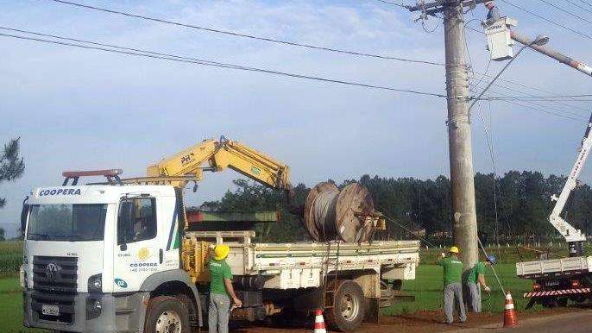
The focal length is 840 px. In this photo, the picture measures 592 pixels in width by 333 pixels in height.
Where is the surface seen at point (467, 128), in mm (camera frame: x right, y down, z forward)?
(4469, -980, 21856)

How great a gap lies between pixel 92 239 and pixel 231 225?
3.90m

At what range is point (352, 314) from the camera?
17.7m

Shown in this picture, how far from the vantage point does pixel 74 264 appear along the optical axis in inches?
526

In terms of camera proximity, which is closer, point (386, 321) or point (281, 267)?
point (281, 267)

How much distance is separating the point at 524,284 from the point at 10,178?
29.8 m

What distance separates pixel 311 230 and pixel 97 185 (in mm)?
5931

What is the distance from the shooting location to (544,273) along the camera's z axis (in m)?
23.5

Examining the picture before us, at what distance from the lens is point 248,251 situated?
1515 cm

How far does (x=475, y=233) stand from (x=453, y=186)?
1.32m

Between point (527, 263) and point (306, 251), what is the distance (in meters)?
9.55

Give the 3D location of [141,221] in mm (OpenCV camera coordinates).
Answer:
(-2542, 903, 13941)

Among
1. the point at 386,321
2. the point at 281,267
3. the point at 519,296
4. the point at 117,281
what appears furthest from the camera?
the point at 519,296

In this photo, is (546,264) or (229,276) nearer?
(229,276)

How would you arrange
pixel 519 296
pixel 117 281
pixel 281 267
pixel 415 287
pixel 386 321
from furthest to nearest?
1. pixel 415 287
2. pixel 519 296
3. pixel 386 321
4. pixel 281 267
5. pixel 117 281

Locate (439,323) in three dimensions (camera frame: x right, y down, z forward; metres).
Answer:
(3.29, 3.60, 19.32)

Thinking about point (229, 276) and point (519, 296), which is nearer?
point (229, 276)

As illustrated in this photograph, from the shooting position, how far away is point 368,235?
18719 mm

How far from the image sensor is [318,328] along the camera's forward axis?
43.4ft

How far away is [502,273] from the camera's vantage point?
53346mm

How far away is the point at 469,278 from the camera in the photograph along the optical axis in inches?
822

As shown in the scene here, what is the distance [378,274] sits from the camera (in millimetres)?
18307

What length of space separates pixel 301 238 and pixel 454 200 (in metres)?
4.11
